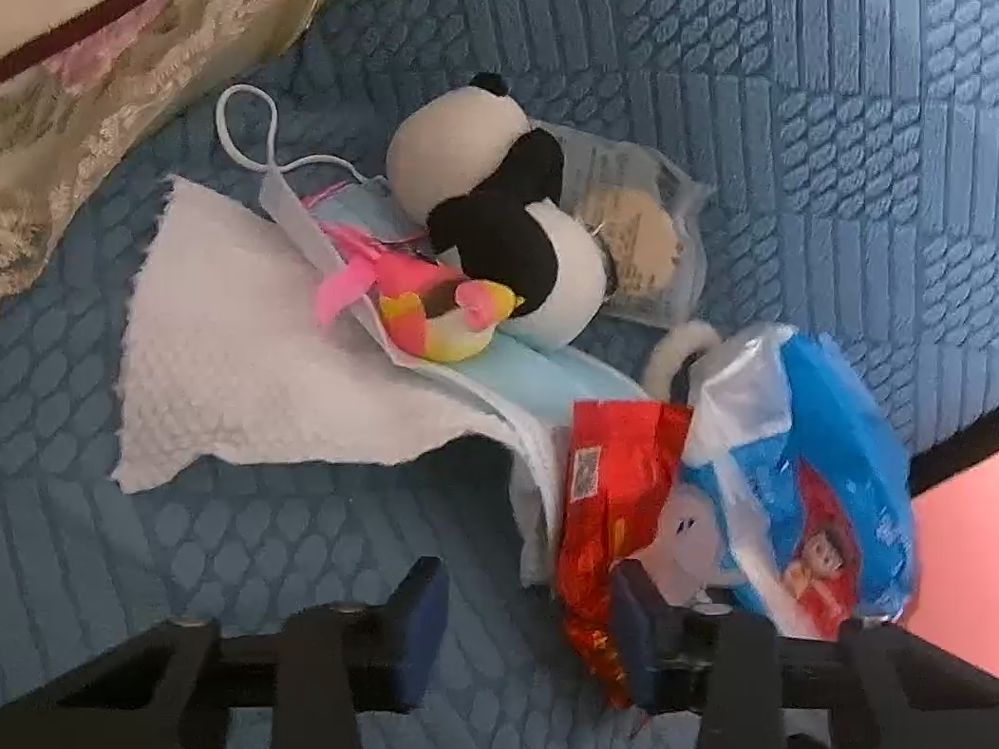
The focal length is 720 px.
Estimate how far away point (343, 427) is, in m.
0.180
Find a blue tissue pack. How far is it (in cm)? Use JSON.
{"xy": [816, 460], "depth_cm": 25.7}
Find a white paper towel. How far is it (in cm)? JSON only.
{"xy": [227, 365], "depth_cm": 17.8}
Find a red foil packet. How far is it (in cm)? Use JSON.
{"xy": [607, 498], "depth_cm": 20.4}
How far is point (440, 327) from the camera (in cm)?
19.1
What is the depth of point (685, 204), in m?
0.288
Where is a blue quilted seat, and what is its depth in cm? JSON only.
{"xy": [8, 535], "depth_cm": 13.3}
